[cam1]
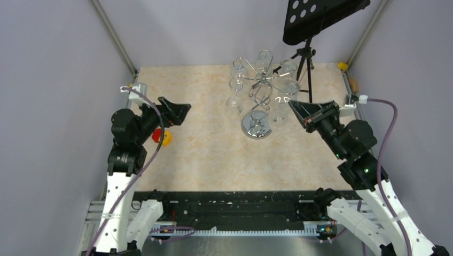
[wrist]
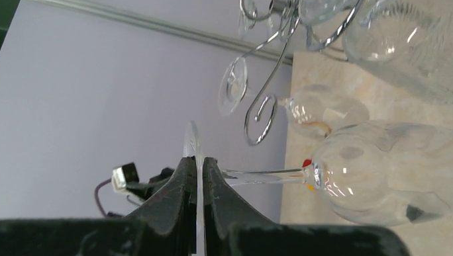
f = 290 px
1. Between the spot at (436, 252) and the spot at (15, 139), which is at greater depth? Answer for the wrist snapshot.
spot at (15, 139)
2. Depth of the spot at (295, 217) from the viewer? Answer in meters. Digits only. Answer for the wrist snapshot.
0.801
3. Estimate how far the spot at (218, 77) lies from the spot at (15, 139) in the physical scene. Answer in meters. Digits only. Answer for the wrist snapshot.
0.645
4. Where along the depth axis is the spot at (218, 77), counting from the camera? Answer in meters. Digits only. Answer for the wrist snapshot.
0.989
